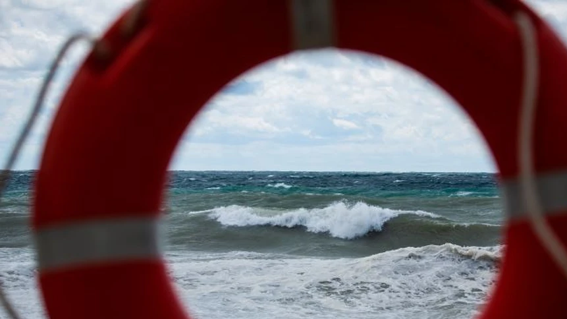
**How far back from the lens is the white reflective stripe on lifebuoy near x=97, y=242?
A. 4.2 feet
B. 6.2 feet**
A

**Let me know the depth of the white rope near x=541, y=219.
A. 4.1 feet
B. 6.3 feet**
A

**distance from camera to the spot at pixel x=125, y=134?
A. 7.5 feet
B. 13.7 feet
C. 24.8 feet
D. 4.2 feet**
D

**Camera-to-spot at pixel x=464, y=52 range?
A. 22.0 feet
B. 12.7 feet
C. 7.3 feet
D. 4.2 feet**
D

